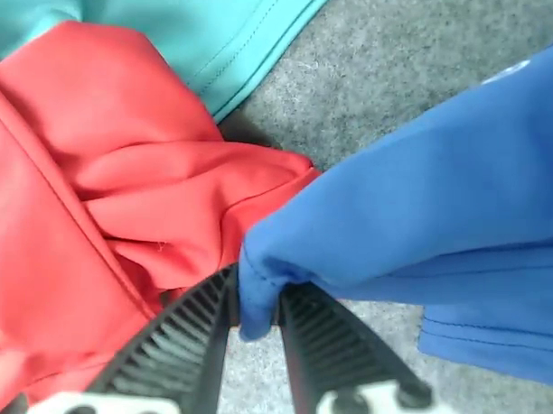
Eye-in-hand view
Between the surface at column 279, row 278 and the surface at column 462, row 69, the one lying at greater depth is the surface at column 462, row 69.
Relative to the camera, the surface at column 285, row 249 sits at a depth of 4 inches.
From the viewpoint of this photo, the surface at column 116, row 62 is 6 inches away.
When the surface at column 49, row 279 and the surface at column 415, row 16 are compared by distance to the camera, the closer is the surface at column 49, row 279.
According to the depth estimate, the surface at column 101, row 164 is 6 inches from the camera.
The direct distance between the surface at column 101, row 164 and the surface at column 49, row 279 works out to 2 inches.
